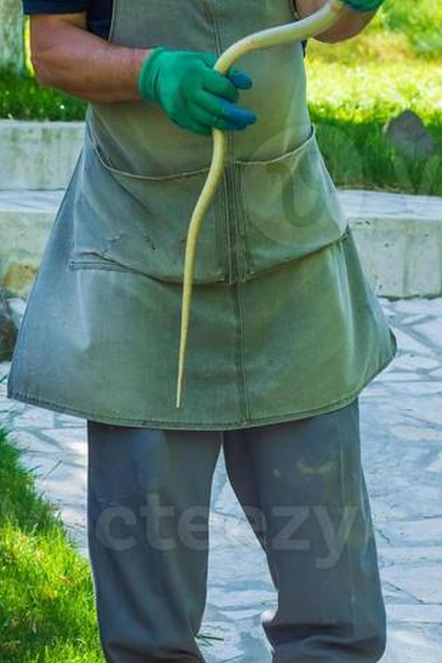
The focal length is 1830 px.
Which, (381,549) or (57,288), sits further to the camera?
(381,549)

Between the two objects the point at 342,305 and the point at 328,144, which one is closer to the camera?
the point at 342,305

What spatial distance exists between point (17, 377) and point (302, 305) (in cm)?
54

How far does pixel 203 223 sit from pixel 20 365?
1.43 feet

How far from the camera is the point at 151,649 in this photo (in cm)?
339

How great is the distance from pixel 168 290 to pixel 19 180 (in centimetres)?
523

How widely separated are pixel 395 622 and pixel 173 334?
121 centimetres

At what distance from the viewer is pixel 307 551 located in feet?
11.2

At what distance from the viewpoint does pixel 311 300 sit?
3.40 metres

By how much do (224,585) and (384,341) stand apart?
3.60ft

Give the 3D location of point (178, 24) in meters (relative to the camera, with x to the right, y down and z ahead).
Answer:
(-0.07, -0.55, 3.25)

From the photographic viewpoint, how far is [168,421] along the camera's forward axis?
3297mm

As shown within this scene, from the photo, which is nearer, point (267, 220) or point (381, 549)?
point (267, 220)

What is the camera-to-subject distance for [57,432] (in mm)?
5806

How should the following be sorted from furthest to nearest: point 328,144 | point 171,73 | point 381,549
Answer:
1. point 328,144
2. point 381,549
3. point 171,73

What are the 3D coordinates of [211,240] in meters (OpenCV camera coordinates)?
(-0.02, -0.16, 3.29)

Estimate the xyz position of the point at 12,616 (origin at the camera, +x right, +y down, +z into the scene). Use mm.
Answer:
(-438, 595, 3866)

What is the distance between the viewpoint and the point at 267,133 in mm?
3314

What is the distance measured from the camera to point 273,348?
132 inches

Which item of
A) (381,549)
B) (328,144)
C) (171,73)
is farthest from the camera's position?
(328,144)

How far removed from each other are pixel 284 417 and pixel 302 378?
0.08 metres

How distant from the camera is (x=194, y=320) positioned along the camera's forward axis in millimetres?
3332

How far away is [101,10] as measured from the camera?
329 cm
